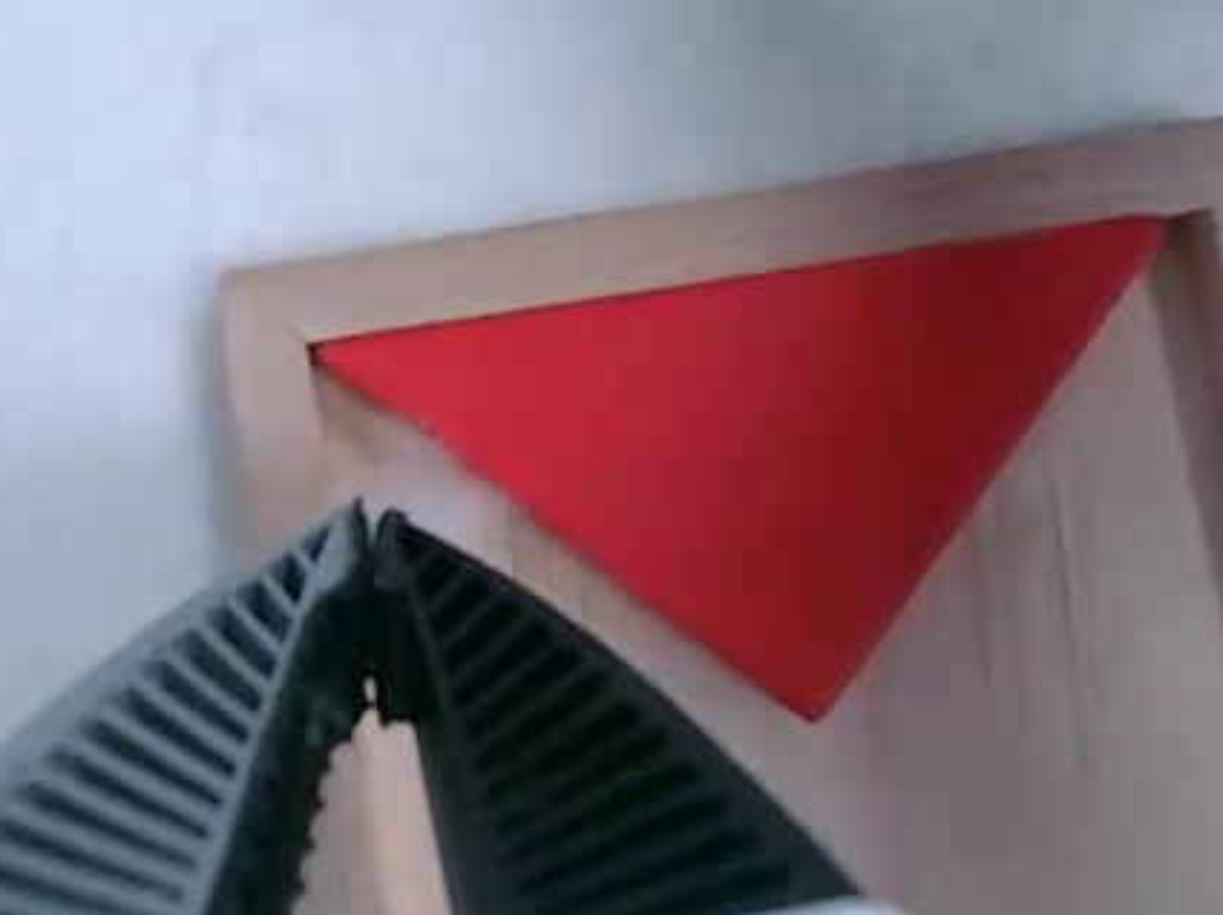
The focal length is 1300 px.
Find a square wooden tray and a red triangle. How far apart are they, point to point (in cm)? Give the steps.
Square wooden tray: at (651, 231), depth ~ 14.9 cm
Red triangle: at (766, 433), depth ~ 14.6 cm
Offset in the image plane ~ 2.6 cm
Depth offset = 14.9 - 14.6 = 0.3 cm
Total distance = sqrt(offset in the image plane**2 + depth offset**2) = sqrt(2.6**2 + 0.3**2) = 2.6 cm
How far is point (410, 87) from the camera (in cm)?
15.9
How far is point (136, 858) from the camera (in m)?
0.083
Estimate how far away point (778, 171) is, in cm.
15.6
